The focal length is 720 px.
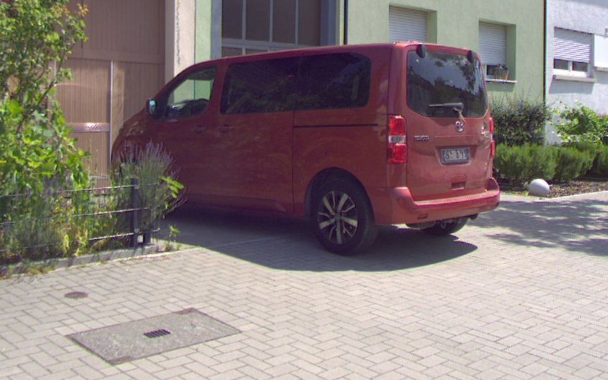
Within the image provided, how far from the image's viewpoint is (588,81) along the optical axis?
2122 cm

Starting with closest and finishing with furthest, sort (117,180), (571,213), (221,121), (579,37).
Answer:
(117,180) → (221,121) → (571,213) → (579,37)

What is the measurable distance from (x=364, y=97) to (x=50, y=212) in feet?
9.81

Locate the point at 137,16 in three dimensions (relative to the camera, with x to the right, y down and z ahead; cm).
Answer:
(-261, -259, 1079)

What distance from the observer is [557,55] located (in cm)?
1986

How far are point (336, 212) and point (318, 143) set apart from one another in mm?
637

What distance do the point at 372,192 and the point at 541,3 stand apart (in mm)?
14391

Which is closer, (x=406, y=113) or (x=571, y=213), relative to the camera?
(x=406, y=113)

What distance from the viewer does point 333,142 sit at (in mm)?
6656

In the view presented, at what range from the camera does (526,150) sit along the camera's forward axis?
12.8m

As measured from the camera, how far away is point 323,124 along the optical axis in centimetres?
672

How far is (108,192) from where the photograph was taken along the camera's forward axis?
6269 millimetres

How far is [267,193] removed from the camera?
7258 millimetres

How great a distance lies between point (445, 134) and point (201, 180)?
275 centimetres

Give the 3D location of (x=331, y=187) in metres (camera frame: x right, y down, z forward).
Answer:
(0.24, -0.03, 6.74)

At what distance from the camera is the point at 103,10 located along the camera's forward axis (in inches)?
408

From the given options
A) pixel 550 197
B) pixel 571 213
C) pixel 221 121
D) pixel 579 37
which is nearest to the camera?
pixel 221 121

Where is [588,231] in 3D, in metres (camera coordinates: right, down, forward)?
(3.10, 0.41, 8.45)

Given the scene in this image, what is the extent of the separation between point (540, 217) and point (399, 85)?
3721 mm

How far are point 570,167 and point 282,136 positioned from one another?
7.95 meters

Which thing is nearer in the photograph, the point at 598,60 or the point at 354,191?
the point at 354,191

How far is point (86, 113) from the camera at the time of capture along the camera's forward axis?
10324mm

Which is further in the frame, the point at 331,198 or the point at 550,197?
the point at 550,197
